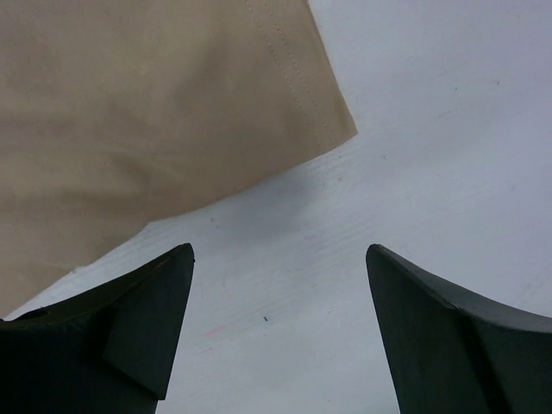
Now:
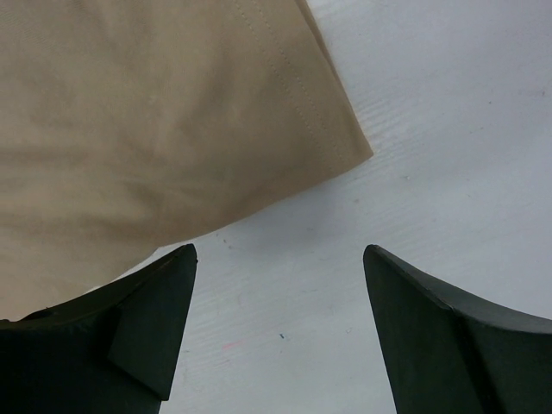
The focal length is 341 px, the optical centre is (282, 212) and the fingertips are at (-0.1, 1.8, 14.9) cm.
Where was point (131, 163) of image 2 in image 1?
[120, 134]
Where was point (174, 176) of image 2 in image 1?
[165, 150]
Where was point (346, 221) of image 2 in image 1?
[331, 199]
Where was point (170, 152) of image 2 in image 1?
[161, 124]
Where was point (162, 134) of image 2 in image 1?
[154, 105]
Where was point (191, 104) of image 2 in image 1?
[184, 76]
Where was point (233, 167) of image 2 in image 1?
[225, 142]
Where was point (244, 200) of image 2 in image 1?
[234, 176]
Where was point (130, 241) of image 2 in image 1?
[116, 218]
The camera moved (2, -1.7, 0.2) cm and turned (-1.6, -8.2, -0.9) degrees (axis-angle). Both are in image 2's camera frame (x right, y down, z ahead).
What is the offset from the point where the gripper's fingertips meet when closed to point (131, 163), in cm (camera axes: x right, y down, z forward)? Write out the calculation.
Same point in image 1: (120, 134)
Lens distortion: small
With the camera's turn undone = (120, 134) rotated by (1.6, 8.2, 0.9) degrees = (177, 126)
Disparity in x = 177 - 131 = 46 px
Pixels from centre = 177 - 282 = -105 px
Depth = (focal length * move right - pixels from centre * move ahead) / disparity = (341 * 2 - (-105) * 0.2) / 46 = (682 - (-21)) / 46 = 703 / 46 = 15.3 cm
Right of the camera = (x - centre x) * depth / focal length = (131 - 282) * 15.3 / 341 = -6.8 cm
Down from the camera = (y - centre y) * depth / focal length = (163 - 212) * 15.3 / 341 = -2.2 cm
From the fingertips = (right, down, depth) - fingertips = (-6.8, -2.2, 15.3) - (-0.1, 1.8, 14.9) = (-6.7, -4.0, 0.4) cm
Between the fingers? no
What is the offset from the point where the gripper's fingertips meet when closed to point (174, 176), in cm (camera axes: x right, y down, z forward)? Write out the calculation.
Same point in image 1: (165, 150)
Lens distortion: small
With the camera's turn undone = (165, 150) rotated by (1.6, 8.2, 0.9) degrees = (218, 141)
Disparity in x = 218 - 174 = 44 px
Pixels from centre = 218 - 282 = -64 px
Depth = (focal length * move right - pixels from centre * move ahead) / disparity = (341 * 2 - (-64) * 0.2) / 44 = (682 - (-12.8)) / 44 = 694.8 / 44 = 15.8 cm
Right of the camera = (x - centre x) * depth / focal length = (174 - 282) * 15.8 / 341 = -5.0 cm
Down from the camera = (y - centre y) * depth / focal length = (176 - 212) * 15.8 / 341 = -1.7 cm
From the fingertips = (right, down, depth) - fingertips = (-5.0, -1.7, 15.8) - (-0.1, 1.8, 14.9) = (-4.9, -3.5, 0.9) cm
Between the fingers? no
